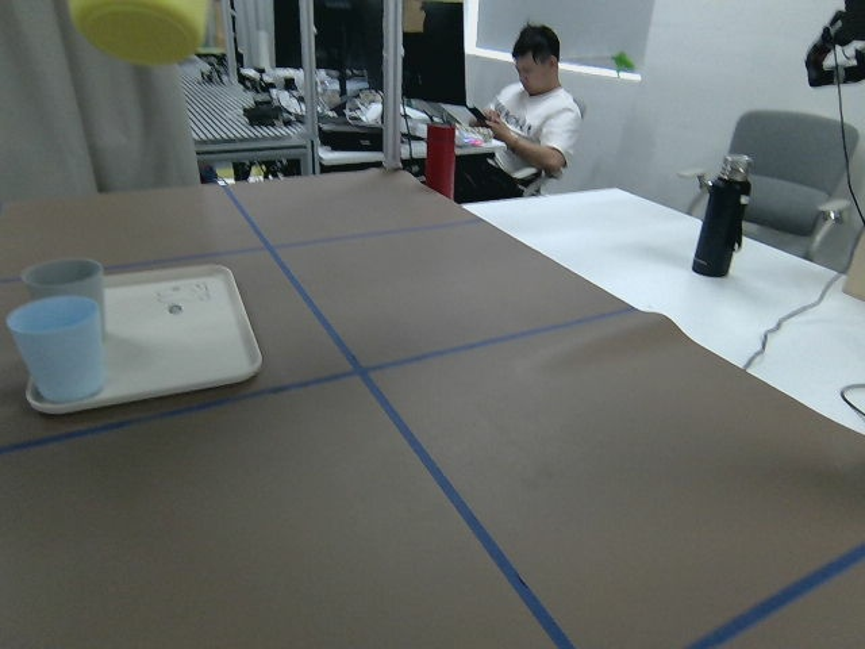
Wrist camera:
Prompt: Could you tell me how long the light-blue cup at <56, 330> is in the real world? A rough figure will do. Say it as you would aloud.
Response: four inches

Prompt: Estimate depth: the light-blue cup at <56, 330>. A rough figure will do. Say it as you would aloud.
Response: twenty-two inches

